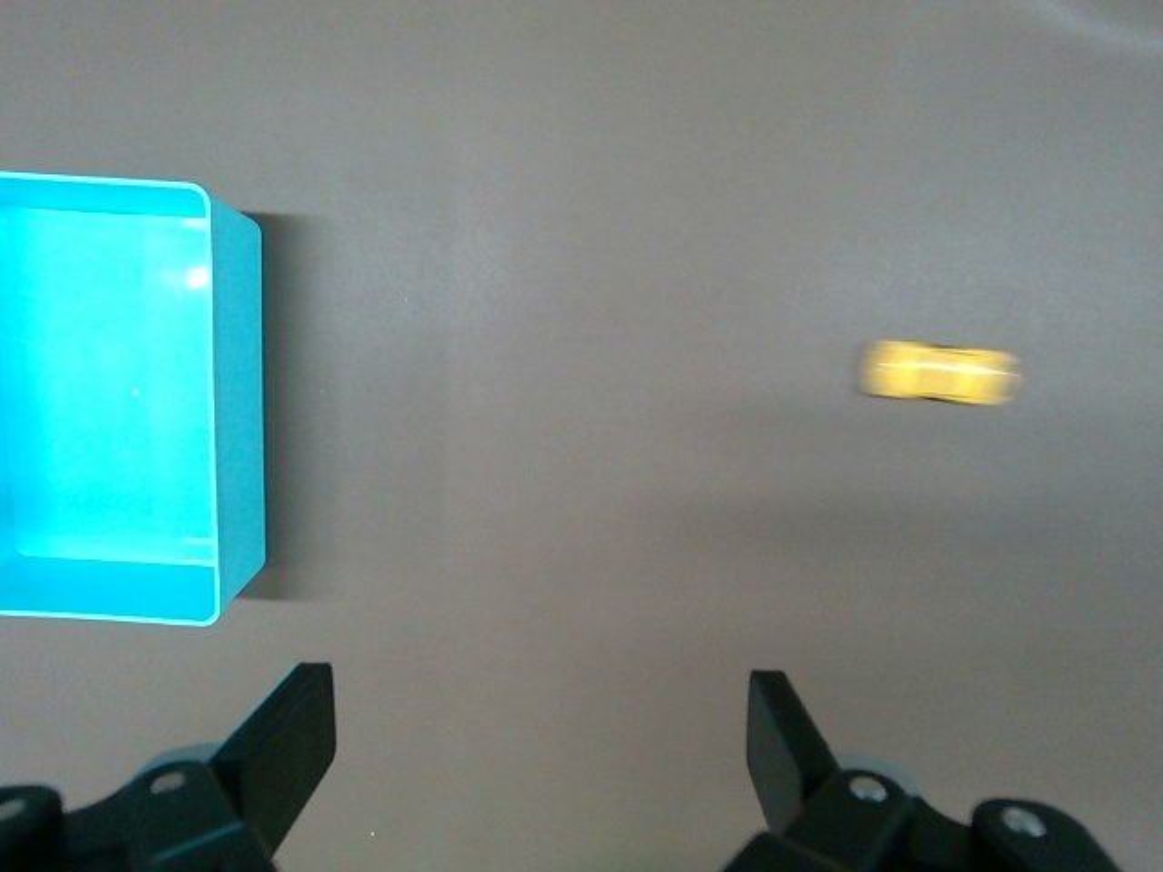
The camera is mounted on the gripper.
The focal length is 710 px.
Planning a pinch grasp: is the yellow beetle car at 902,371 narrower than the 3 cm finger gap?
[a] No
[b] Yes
a
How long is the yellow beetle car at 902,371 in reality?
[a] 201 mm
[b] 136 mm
b
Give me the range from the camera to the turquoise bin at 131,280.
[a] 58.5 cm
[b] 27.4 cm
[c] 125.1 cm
a
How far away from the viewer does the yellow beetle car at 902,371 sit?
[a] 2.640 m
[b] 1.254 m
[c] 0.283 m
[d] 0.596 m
d
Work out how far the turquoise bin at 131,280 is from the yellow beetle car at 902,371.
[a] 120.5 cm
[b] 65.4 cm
b
